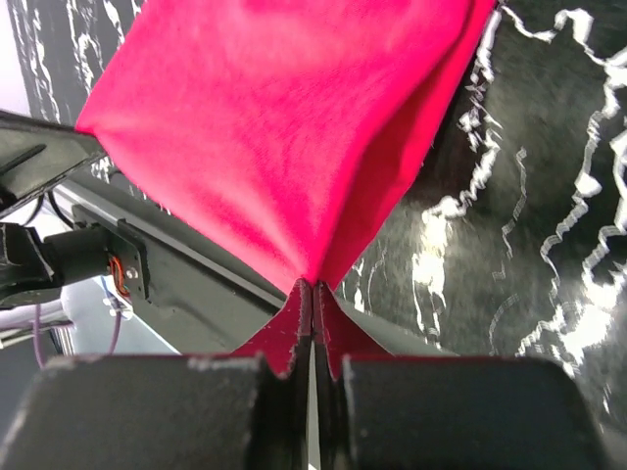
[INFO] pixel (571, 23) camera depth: 13.8 cm
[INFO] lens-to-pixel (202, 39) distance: 24.2 cm
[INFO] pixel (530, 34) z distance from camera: 14.7 cm
